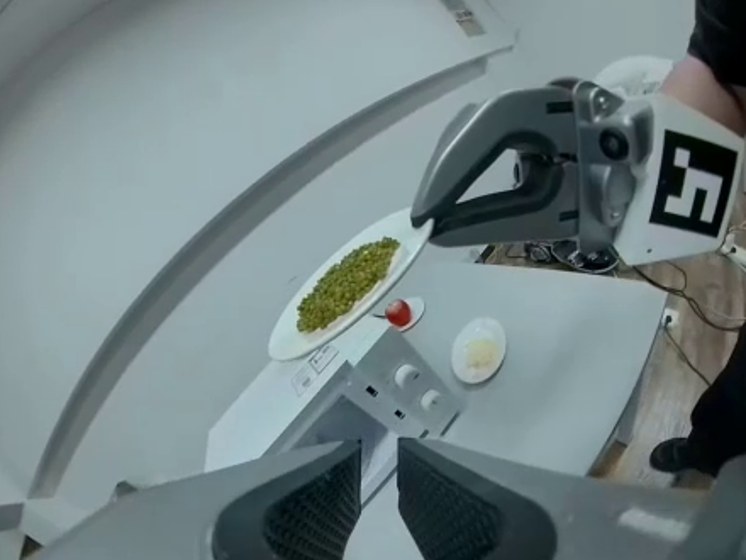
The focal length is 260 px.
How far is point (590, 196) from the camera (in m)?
0.125
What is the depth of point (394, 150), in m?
1.578
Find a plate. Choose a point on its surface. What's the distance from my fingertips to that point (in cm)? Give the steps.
Where the fingertips would meet: pixel (400, 432), depth ≈ 11.0 cm
Plate: pixel (484, 330), depth ≈ 58.1 cm
Forward = object depth - fingertip depth = 58.1 - 11.0 = 47.1 cm
Right of the fingertips ≈ 23.1 cm
Down from the fingertips ≈ -1.7 cm
Distance = √(forward² + right² + down²) = √(47.1² + 23.1² + (-1.7)²) = 52.5 cm
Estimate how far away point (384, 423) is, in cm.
42.5
